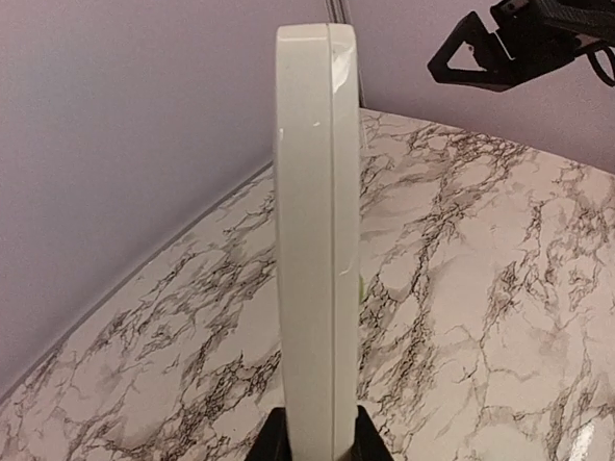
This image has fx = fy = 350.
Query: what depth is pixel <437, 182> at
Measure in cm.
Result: 54.5 centimetres.
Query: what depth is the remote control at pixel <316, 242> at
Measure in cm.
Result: 6.3 centimetres.
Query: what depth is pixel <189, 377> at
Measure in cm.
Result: 39.0 centimetres.
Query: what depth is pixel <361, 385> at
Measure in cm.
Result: 33.7 centimetres.
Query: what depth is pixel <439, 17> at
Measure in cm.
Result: 58.0 centimetres.
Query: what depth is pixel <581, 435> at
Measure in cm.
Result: 22.5 centimetres.
